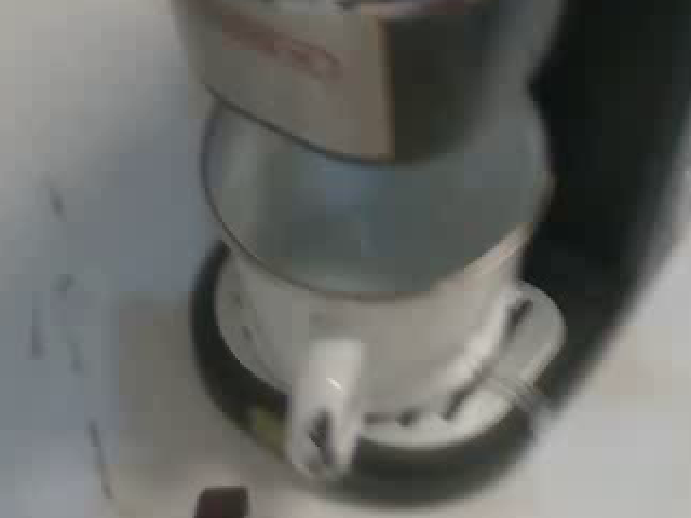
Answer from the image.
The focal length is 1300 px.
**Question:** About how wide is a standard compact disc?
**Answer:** A standard compact disc is about 12 centimetres across.

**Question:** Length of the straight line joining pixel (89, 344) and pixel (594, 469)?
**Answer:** ~158 millimeters

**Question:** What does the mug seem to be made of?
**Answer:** It seems to be made of glazed ceramic.

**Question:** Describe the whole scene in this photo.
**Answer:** The photo is a blurry view from above of a white mug standing upright on the round base of what looks like a coffee machine. The machine has a silver-grey head with reddish lettering over the mug and a dark body behind it. The surface around it is pale, with a few dark marks on the left.

